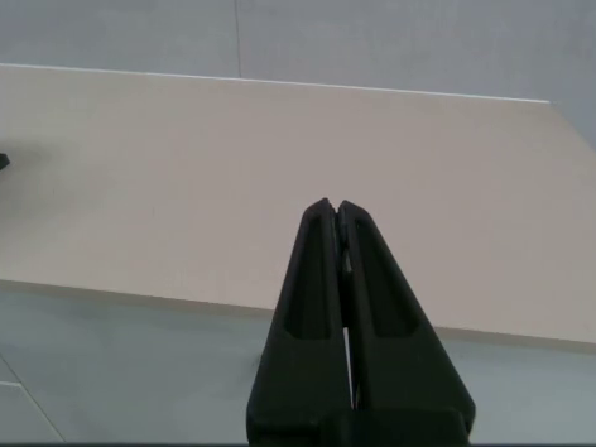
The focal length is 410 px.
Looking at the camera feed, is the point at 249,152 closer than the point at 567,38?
Yes

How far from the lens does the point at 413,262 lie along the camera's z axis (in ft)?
1.395

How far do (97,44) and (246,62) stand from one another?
1.053 ft

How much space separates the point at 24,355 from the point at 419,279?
1.661ft

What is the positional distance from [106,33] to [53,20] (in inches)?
4.40

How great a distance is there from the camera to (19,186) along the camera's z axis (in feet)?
1.700

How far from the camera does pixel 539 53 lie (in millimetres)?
769

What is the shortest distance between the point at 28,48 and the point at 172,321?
81.3 cm

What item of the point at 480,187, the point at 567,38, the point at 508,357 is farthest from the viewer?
the point at 567,38

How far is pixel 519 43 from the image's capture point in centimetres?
76.2

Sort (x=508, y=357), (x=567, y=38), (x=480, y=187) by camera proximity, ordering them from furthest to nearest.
(x=567, y=38) → (x=480, y=187) → (x=508, y=357)

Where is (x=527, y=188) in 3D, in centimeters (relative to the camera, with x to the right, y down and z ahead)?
(30.1, -4.5, 53.0)

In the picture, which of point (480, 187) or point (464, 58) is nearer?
point (480, 187)

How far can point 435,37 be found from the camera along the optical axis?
30.45 inches

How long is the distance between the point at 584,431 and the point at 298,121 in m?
0.553

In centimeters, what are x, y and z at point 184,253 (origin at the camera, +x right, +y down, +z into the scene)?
(-11.8, 3.2, 43.1)

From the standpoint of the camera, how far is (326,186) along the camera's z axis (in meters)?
0.522

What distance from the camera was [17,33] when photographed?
2.878 feet

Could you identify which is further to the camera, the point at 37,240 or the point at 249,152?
the point at 249,152

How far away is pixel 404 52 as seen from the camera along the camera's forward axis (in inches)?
31.42

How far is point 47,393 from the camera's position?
61.0 centimetres

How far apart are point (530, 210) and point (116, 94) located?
2.240 feet

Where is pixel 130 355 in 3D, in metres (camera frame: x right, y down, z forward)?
(-0.199, 0.158, 0.489)
